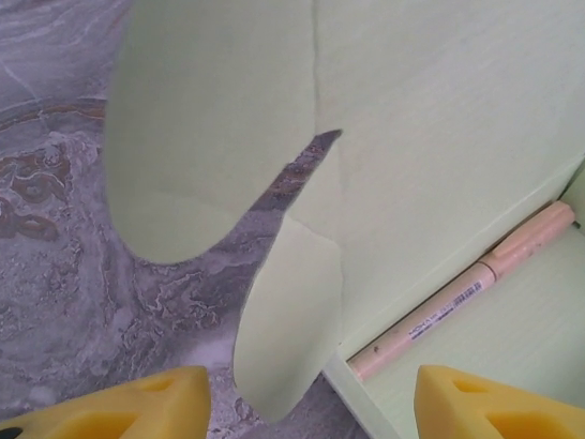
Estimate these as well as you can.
Query: Along the approach direction, how far is the tan stick at (461, 296) past the fingertips?
Result: About 9.0 centimeters
Query: Should the TCP slide left or right to align with the tan stick at (461, 296)?
Result: Right
